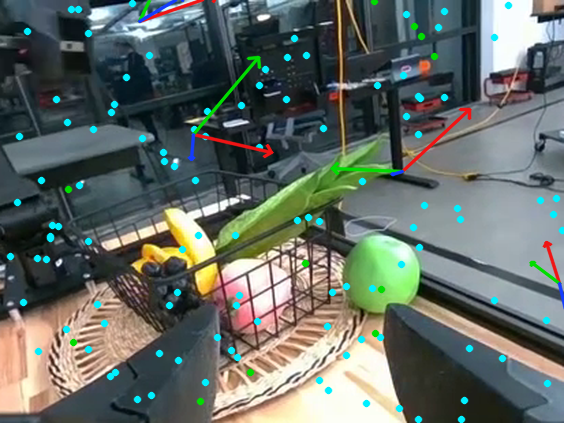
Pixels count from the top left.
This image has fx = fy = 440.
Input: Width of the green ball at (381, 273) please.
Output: I'd put it at 7.7 cm.
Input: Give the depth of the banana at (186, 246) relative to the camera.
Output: The camera is 54.2 cm from the banana at (186, 246).
